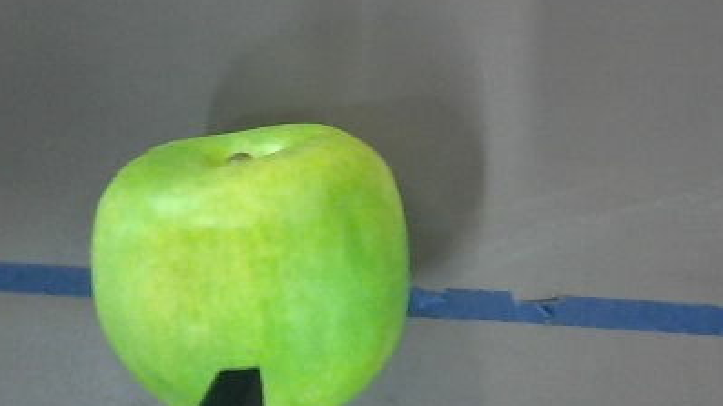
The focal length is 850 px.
**Question:** How far is the apple at column 254, row 270 in front of your fingers, counting only the gripper's forward direction in centimeters? No need to be exact. Format: JSON
**Answer:** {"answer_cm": 4}

**Question:** Move the jaws to point at the apple at column 254, row 270: how far each way in centimeters? No need to be exact. Format: JSON Positive means right and up.
**Answer:** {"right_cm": -6, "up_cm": 1}

